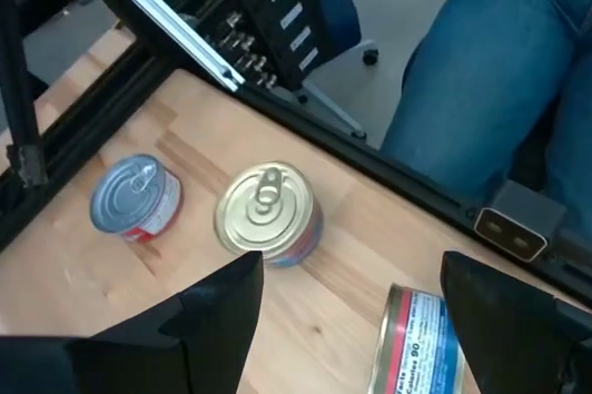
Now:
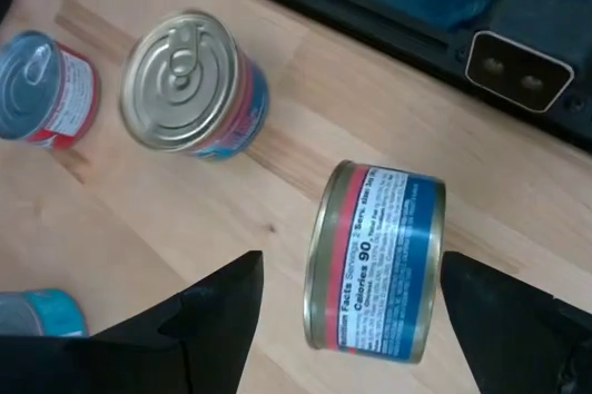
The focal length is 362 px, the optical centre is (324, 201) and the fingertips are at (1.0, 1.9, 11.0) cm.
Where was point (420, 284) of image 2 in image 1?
[453, 377]
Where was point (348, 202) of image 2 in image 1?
[402, 314]
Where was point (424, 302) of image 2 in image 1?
[456, 391]
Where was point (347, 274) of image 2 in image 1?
[403, 366]
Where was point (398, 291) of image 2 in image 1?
[438, 381]
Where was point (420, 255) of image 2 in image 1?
[453, 356]
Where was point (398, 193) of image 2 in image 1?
[435, 311]
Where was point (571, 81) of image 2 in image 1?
[545, 246]
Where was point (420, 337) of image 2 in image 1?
out of view
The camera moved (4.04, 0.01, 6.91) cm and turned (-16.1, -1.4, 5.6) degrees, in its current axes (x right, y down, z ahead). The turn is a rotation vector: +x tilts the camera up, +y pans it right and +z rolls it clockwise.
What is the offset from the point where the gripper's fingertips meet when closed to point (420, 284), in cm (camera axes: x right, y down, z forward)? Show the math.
In image 1: (453, 377)
Lens distortion: small
Without the rotation = (453, 377) rotated by (16.1, 1.4, -5.6) degrees = (462, 252)
Disparity in x = 462 - 420 = 42 px
Pixels from centre = 462 - 324 = 138 px
Depth = (focal length · move right - pixels from centre · move ahead) / disparity = (362 · 4.04 - 138 · 6.91) / 42 = (1462.48 - 953.58) / 42 = 508.9 / 42 = 12.1 cm
Right of the camera = (x - centre x) · depth / focal length = (420 - 324) · 12.1 / 362 = 3.2 cm
Down from the camera = (y - centre y) · depth / focal length = (284 - 201) · 12.1 / 362 = 2.8 cm
From the fingertips = (right, down, depth) - fingertips = (3.2, 2.8, 12.1) - (1.0, 1.9, 11.0) = (2.2, 0.9, 1.1) cm
Between the fingers? maybe
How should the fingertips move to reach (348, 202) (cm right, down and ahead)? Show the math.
In image 1: (402, 314)
Lens distortion: small
Without the rotation = (402, 314) rotated by (16.1, 1.4, -5.6) degrees = (413, 201)
Disparity in x = 413 - 348 = 65 px
Pixels from centre = 413 - 324 = 89 px
Depth = (focal length · move right - pixels from centre · move ahead) / disparity = (362 · 4.04 - 89 · 6.91) / 65 = (1462.48 - 614.99) / 65 = 847.49 / 65 = 13.0 cm
Right of the camera = (x - centre x) · depth / focal length = (348 - 324) · 13.0 / 362 = 0.9 cm
Down from the camera = (y - centre y) · depth / focal length = (202 - 201) · 13.0 / 362 = 0.0 cm
From the fingertips = (right, down, depth) - fingertips = (0.9, 0.0, 13.0) - (1.0, 1.9, 11.0) = (-0.1, -1.9, 2.0) cm
Between the fingers? no
